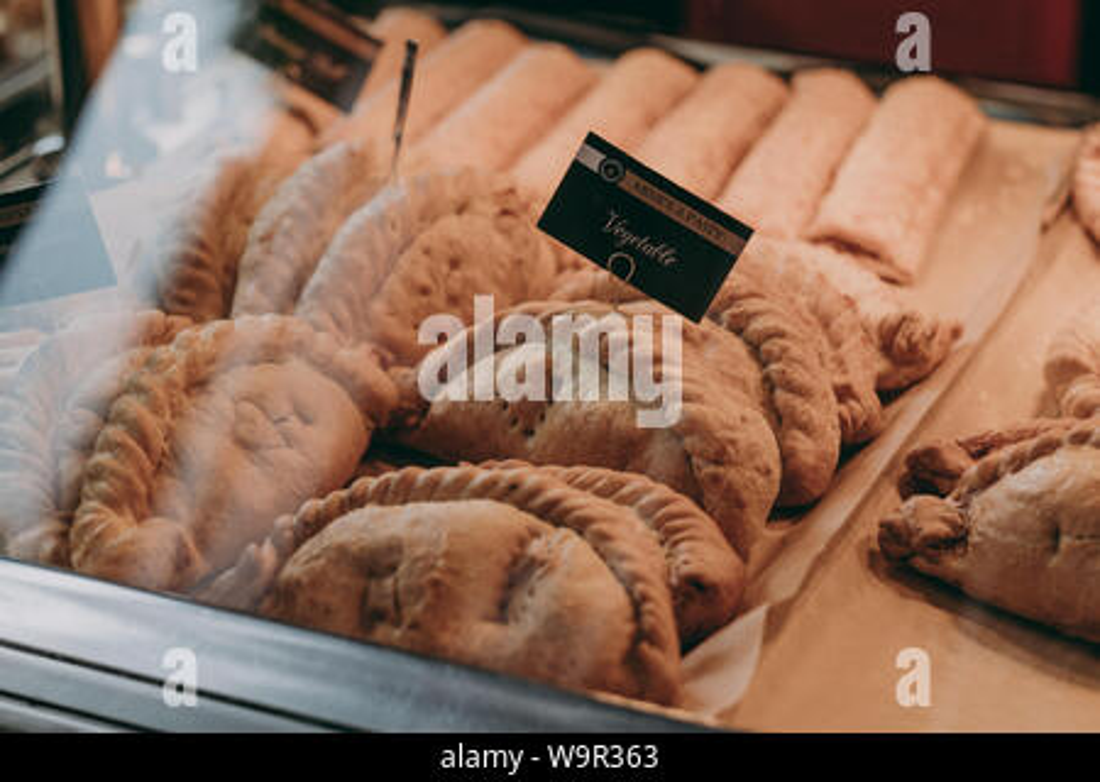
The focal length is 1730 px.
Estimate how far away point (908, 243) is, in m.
1.093
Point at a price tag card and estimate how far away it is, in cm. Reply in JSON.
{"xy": [644, 228], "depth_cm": 80.2}
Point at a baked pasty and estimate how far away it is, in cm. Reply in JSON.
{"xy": [477, 575], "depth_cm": 71.2}
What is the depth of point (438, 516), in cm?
73.1
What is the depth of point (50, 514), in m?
0.773
